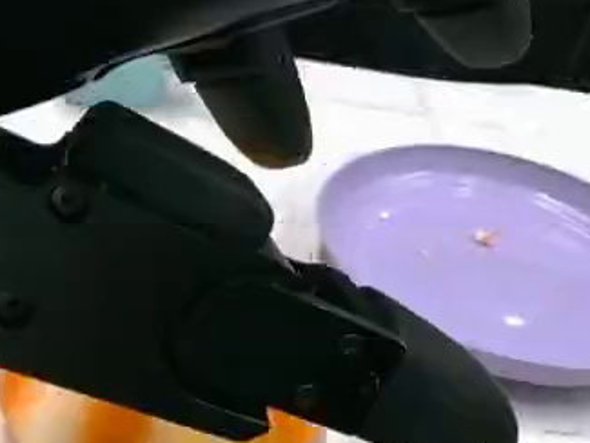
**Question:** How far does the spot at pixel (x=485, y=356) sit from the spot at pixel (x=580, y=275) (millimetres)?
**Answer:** Just about 127 millimetres.

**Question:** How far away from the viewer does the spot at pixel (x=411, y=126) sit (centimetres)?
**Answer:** Looks like 52.6 centimetres.

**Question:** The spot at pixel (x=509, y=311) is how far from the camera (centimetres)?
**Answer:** I'd say 33.7 centimetres.

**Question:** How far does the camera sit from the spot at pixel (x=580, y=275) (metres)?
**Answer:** 0.368 metres, roughly.

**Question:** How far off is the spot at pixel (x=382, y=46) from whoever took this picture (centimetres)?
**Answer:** The camera is 89.6 centimetres from the spot at pixel (x=382, y=46).

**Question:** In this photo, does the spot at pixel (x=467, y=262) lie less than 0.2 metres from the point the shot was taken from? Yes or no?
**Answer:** no

